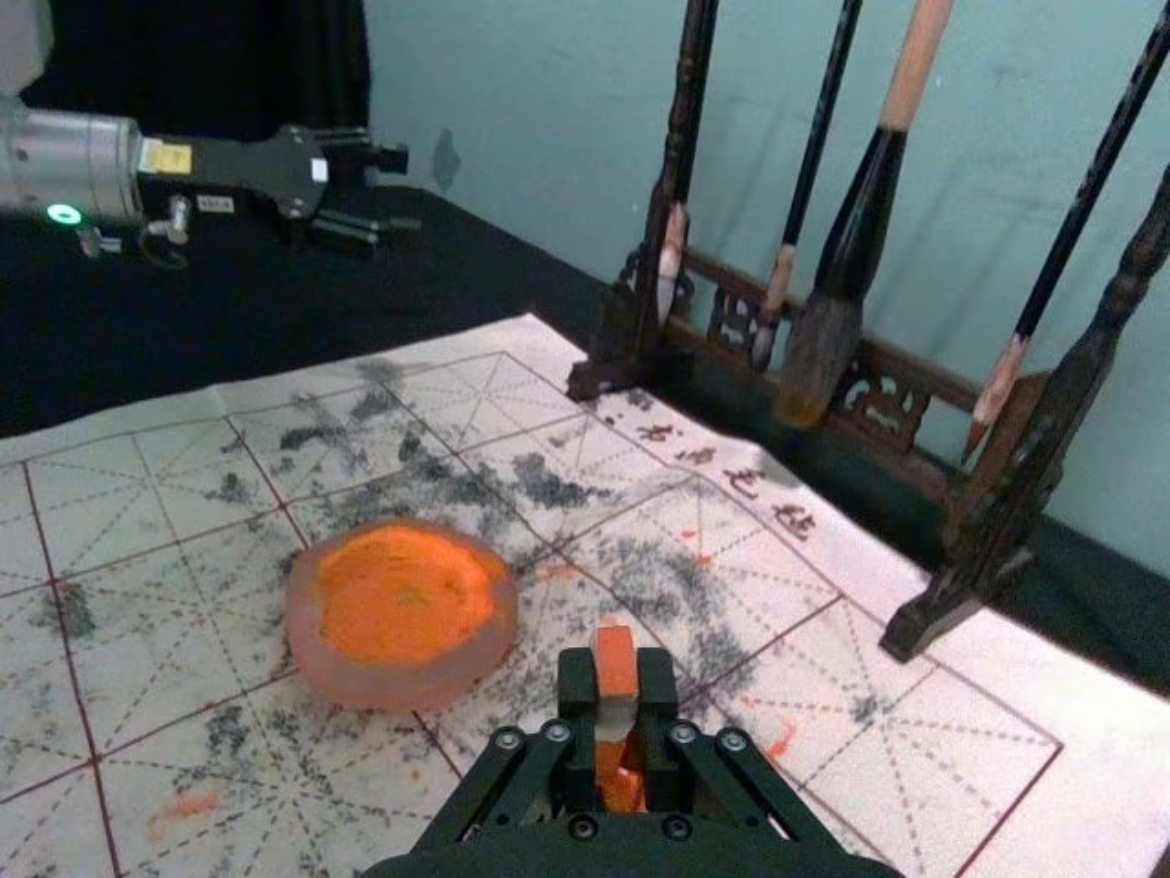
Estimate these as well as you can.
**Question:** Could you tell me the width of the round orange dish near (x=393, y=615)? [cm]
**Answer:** 9.1 centimeters

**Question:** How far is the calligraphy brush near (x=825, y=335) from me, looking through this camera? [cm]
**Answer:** 33.0 centimeters

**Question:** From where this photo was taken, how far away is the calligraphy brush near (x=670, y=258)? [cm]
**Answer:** 42.5 centimeters

